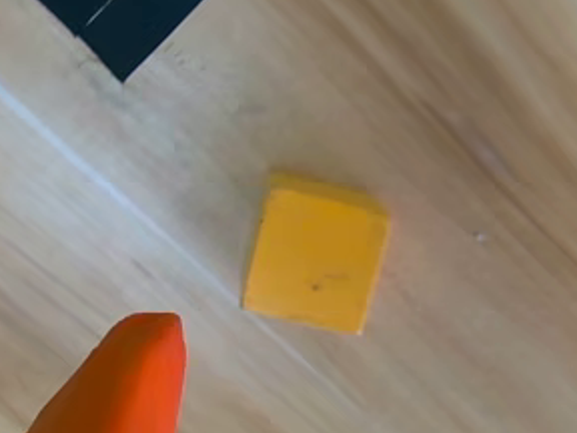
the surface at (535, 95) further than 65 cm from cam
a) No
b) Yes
a) No
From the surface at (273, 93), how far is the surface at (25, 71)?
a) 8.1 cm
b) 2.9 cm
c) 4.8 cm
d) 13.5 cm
a) 8.1 cm
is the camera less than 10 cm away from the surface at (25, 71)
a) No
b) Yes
a) No
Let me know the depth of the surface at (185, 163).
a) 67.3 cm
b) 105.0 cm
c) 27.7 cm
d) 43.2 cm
c) 27.7 cm
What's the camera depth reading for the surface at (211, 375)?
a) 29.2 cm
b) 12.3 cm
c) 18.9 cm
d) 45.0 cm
a) 29.2 cm
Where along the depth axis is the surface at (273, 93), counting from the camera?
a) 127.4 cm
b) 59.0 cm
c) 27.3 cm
c) 27.3 cm
